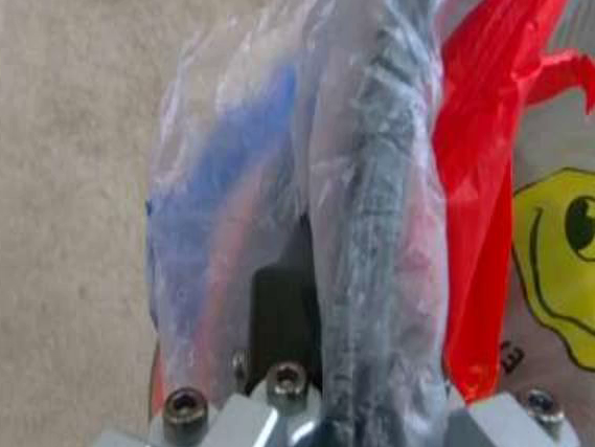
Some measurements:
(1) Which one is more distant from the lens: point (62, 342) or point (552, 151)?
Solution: point (62, 342)
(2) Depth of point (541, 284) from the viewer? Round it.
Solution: 23 cm
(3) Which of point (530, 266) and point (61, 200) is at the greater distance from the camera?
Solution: point (61, 200)
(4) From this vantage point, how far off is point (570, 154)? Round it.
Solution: 20 cm
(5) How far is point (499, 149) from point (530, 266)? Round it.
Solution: 14 cm
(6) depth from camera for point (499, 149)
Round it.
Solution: 11 cm
